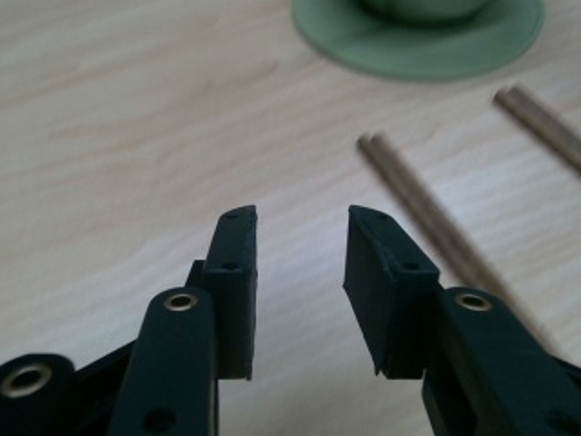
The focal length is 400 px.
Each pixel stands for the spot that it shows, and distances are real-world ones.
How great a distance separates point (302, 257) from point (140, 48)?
0.619ft

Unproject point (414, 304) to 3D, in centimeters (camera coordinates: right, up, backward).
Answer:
(2.1, -1.5, -6.9)

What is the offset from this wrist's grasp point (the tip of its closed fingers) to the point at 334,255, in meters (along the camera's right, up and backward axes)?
(0.017, -0.009, -0.060)

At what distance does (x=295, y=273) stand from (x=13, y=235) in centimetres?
13.7

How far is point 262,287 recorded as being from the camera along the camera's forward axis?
166 mm

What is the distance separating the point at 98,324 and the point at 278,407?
81mm

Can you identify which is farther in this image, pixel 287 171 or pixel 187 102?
pixel 187 102

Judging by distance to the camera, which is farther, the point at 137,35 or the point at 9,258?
the point at 137,35

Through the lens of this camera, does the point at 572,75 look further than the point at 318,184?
Yes

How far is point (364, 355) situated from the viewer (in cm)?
15.1

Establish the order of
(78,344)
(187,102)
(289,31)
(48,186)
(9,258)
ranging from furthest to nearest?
(289,31), (187,102), (48,186), (9,258), (78,344)

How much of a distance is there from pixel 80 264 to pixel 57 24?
209 millimetres

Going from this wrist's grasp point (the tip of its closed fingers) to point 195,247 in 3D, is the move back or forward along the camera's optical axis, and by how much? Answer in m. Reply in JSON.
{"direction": "forward", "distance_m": 0.062}

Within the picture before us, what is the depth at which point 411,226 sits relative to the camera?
0.591 ft

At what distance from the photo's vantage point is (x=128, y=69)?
0.25 meters

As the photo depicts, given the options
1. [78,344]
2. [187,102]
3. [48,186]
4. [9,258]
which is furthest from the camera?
[187,102]

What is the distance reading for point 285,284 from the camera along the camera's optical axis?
6.57 inches

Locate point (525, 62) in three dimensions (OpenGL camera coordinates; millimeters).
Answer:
(137, 91, -239)

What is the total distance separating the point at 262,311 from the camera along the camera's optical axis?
16.1 cm

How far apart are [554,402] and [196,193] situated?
0.17 m

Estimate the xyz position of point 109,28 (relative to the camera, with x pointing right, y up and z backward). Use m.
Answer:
(-0.129, 0.136, -0.272)

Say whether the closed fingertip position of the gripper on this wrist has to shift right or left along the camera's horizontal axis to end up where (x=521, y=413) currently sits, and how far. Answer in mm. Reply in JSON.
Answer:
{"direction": "right", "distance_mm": 24}

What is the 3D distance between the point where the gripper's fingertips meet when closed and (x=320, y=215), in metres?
0.07

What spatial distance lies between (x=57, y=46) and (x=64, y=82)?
4.4 cm

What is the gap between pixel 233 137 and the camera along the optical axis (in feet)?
0.70

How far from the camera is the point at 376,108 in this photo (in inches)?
8.72

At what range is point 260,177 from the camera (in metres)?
0.20
